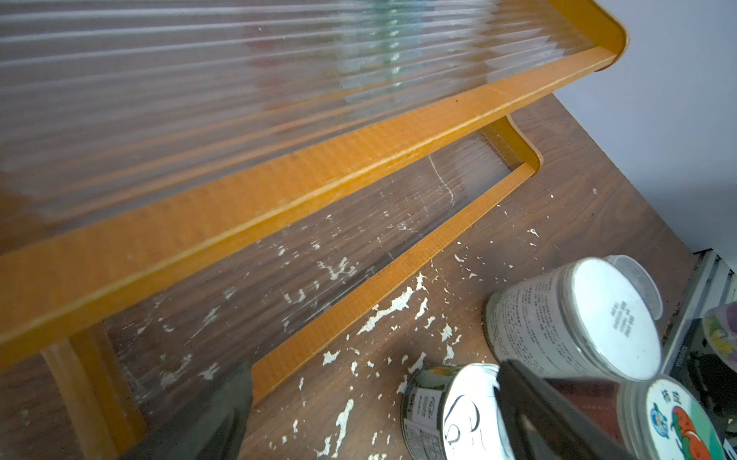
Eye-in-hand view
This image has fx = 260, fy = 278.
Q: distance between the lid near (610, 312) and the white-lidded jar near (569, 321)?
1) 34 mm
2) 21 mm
1
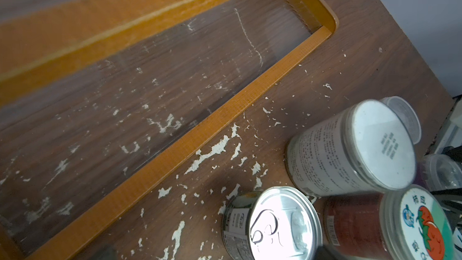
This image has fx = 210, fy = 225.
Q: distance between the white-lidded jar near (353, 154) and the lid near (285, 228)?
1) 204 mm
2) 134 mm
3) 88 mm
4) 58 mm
3
